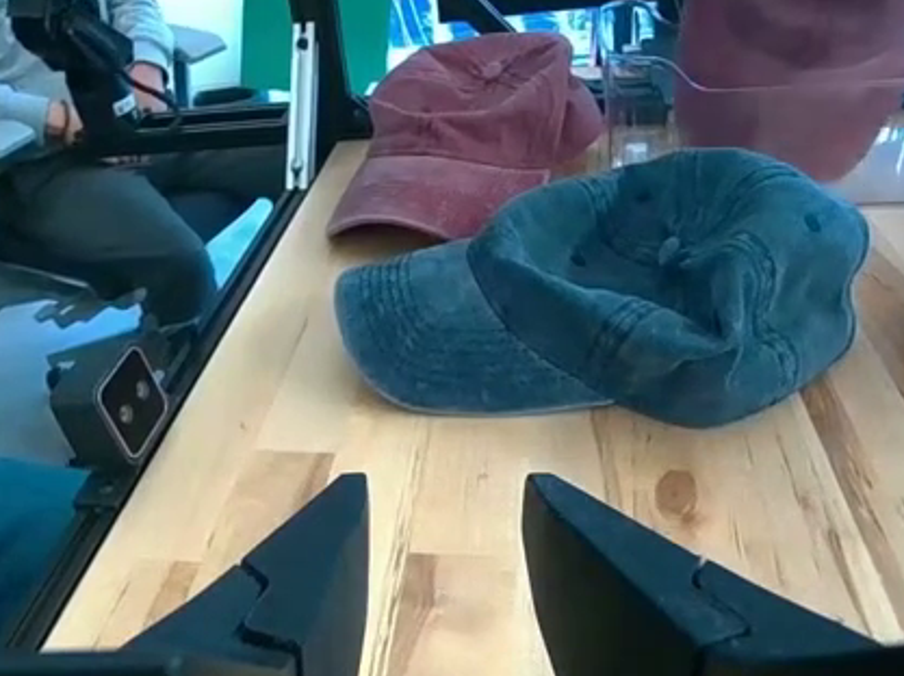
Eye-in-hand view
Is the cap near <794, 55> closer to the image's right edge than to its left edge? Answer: yes
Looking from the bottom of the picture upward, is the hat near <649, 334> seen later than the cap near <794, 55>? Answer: no
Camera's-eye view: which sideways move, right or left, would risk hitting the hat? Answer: right
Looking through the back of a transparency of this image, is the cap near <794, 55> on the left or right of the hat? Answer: left
